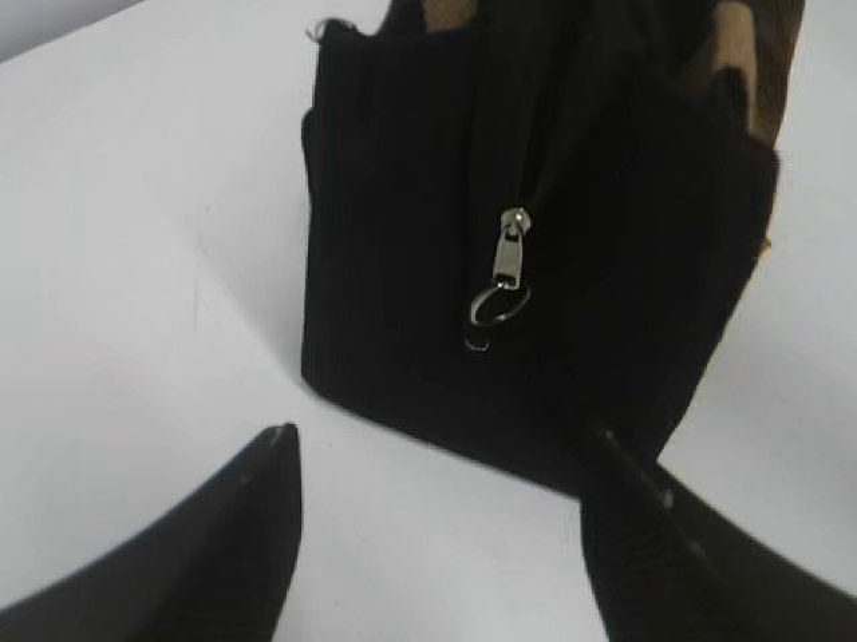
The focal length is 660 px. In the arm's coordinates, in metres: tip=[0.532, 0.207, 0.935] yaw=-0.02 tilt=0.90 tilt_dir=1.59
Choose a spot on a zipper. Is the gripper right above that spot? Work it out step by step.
Zipper: at (505, 268)
Spot straight below the gripper: (454, 591)
Gap right in the image ≈ 0.019 m
Gap up in the image ≈ 0.083 m
Image right, in the arm's axes = (cos(yaw), sin(yaw)) = (cos(-0.02), sin(-0.02)) = (1.000, -0.020)
Image up, in the arm's axes = (-sin(yaw), cos(yaw)) = (0.020, 1.000)
Move = gap right × image right + gap up × image up = 0.019 × (1.000, -0.020) + 0.083 × (0.020, 1.000) = (0.021, 0.083) m
New position = tip + move = (0.532, 0.207) + (0.021, 0.083) = (0.553, 0.290) m
Length of the move = √(0.021² + 0.083²) = 0.086 m
Lined up (within 0.02 m)? 0.086 ≥ 0.02, so no
